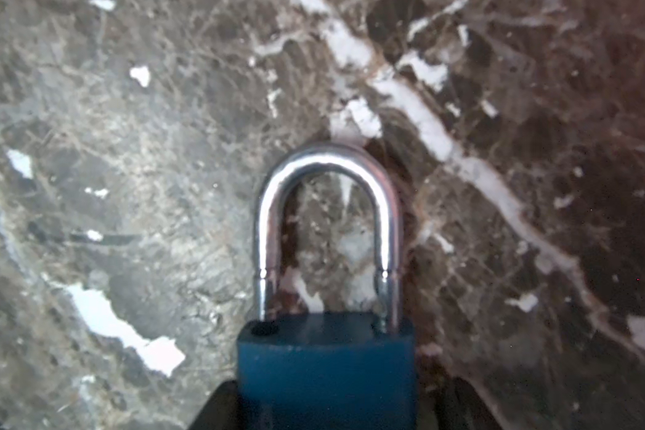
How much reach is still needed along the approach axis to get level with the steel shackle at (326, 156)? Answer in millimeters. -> 17 mm
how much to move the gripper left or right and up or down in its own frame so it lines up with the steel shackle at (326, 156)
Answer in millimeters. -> 2 mm left, then 50 mm up
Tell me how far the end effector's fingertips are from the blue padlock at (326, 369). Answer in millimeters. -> 18 mm
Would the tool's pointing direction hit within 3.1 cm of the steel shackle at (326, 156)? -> No
